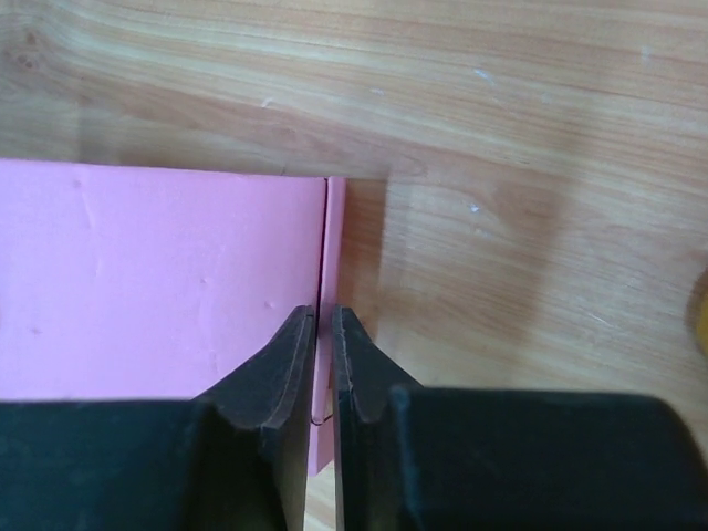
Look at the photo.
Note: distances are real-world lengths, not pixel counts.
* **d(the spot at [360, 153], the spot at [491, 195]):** 4.5 cm
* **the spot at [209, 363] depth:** 15.2 cm
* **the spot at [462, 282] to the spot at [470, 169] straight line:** 3.6 cm
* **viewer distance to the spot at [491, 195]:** 15.0 cm
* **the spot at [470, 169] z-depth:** 15.1 cm
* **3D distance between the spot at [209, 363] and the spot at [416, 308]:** 7.1 cm
